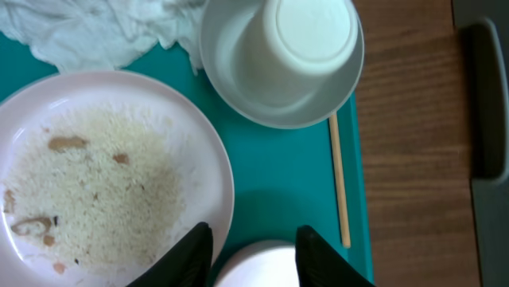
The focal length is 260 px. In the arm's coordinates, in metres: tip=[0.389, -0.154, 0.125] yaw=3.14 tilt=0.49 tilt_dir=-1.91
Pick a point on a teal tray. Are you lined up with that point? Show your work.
Teal tray: pixel (280, 159)
Where the gripper would land: (230, 189)
Offset right in the picture ≈ 0.045 m
Offset up in the picture ≈ 0.022 m
Picture right, in the arm's axes = (cos(yaw), sin(yaw)) = (cos(3.14), sin(3.14)) = (-1.000, 0.002)
Picture up, in the arm's axes = (-sin(yaw), cos(yaw)) = (-0.002, -1.000)
Move = offset right * picture right + offset up * picture up = 0.045 * (-1.000, 0.002) + 0.022 * (-0.002, -1.000) = (-0.045, -0.022) m
Goal = tip + move = (0.389, -0.154) + (-0.045, -0.022) = (0.344, -0.176) m
Length of the move = sqrt((-0.045)^2 + (-0.022)^2) = 0.050 m
Lined up (within 0.02 m)? 0.050 >= 0.02, so no
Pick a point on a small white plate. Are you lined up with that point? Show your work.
Small white plate: pixel (66, 92)
Where the gripper would land: (230, 189)
Offset right in the picture ≈ -0.118 m
Offset up in the picture ≈ 0.072 m
Picture right, in the arm's axes = (cos(yaw), sin(yaw)) = (cos(3.14), sin(3.14)) = (-1.000, 0.002)
Picture up, in the arm's axes = (-sin(yaw), cos(yaw)) = (-0.002, -1.000)
Move = offset right * picture right + offset up * picture up = -0.118 * (-1.000, 0.002) + 0.072 * (-0.002, -1.000) = (0.118, -0.072) m
Goal = tip + move = (0.389, -0.154) + (0.118, -0.072) = (0.507, -0.226) m
Length of the move = sqrt(0.118^2 + (-0.072)^2) = 0.138 m
Lined up (within 0.02 m)? 0.138 >= 0.02, so no
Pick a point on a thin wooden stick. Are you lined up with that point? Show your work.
Thin wooden stick: pixel (345, 242)
Where the gripper would land: (230, 189)
Offset right in the picture ≈ 0.108 m
Offset up in the picture ≈ -0.055 m
Picture right, in the arm's axes = (cos(yaw), sin(yaw)) = (cos(3.14), sin(3.14)) = (-1.000, 0.002)
Picture up, in the arm's axes = (-sin(yaw), cos(yaw)) = (-0.002, -1.000)
Move = offset right * picture right + offset up * picture up = 0.108 * (-1.000, 0.002) + (-0.055) * (-0.002, -1.000) = (-0.108, 0.055) m
Goal = tip + move = (0.389, -0.154) + (-0.108, 0.055) = (0.281, -0.099) m
Length of the move = sqrt((-0.108)^2 + 0.055^2) = 0.121 m
Lined up (within 0.02 m)? 0.121 >= 0.02, so no
